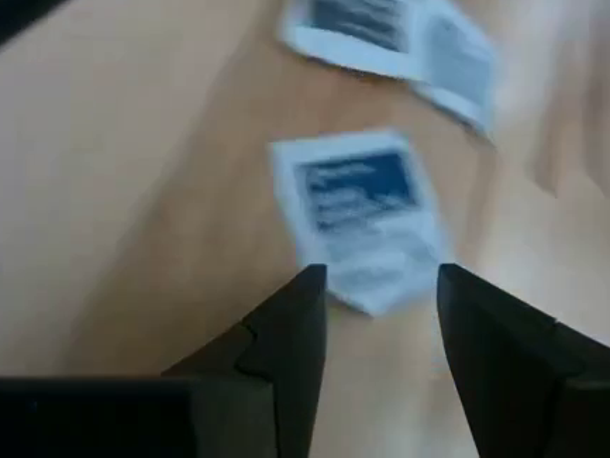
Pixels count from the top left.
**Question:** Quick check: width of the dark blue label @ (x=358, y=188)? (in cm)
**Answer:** 1.9 cm

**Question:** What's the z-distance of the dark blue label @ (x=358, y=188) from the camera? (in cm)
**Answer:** 12.9 cm

